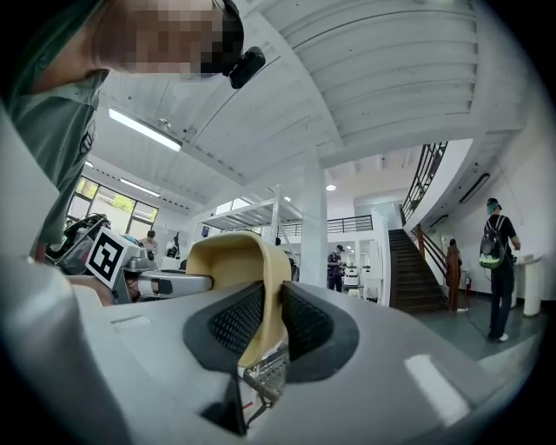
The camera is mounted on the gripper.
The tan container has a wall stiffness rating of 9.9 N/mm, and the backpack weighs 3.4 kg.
1. The point at (x=341, y=228) vs the point at (x=188, y=186): is the first one farther from the camera? Yes or no?
yes
2. What depth does the camera see the point at (x=312, y=230) at? Use a full sentence.
The range from the camera to the point at (x=312, y=230) is 1.38 m.
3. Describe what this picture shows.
A fisheye view from a gripper holding a tan container in a large white hall, with a person leaning in close and other people, a staircase and an upper railing in the background.
4. In this picture, how far from the camera is the point at (x=389, y=150)? Use a full sentence.
The point at (x=389, y=150) sits 1.25 m from the camera.
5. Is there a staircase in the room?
Yes, there is.
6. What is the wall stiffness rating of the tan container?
9.9 N/mm
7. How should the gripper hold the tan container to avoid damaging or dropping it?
Grip its wall gently but firmly.
8. Now find how far the point at (x=312, y=230) is from the point at (x=188, y=186). Use a full sentence.
The point at (x=312, y=230) lies at a distance from the point at (x=188, y=186) of about 3.49 m.
